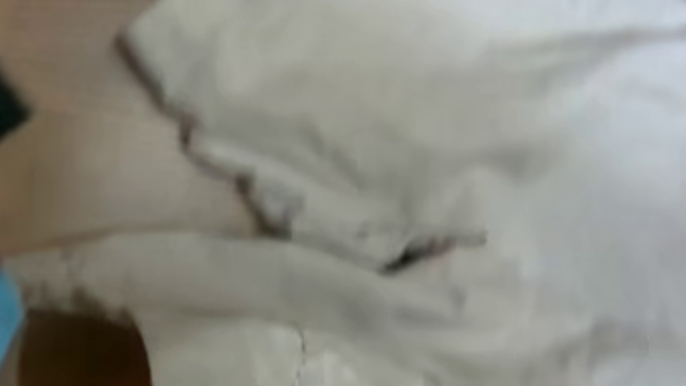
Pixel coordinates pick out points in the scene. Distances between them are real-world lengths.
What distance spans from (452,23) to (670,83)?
16.0cm

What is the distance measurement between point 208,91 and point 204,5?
47mm

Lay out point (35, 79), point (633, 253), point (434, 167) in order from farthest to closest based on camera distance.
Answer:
point (633, 253) > point (434, 167) > point (35, 79)

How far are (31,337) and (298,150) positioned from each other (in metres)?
0.179

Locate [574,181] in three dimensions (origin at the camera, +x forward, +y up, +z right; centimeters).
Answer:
(45.3, 0.6, 14.3)

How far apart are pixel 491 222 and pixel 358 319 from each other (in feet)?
0.354

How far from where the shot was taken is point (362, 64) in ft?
1.323

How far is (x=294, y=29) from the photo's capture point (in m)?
0.386

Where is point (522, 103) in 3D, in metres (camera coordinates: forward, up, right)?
(0.444, 0.055, 0.109)

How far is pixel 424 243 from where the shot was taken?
16.02 inches

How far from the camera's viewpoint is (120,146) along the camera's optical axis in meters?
0.348

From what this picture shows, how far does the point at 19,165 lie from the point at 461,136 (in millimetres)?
257

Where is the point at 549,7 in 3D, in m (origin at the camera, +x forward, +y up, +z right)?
(0.449, 0.115, 0.125)

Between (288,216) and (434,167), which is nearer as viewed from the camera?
(288,216)

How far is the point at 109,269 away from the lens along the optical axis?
1.123ft

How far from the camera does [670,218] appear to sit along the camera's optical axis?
477mm

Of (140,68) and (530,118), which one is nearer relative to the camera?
(140,68)

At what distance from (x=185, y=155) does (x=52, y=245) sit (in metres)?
0.087

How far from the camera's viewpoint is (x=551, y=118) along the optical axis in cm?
45.0

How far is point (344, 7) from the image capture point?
0.399 meters

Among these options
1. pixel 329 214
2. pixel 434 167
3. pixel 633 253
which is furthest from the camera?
pixel 633 253

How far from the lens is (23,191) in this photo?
1.075 ft
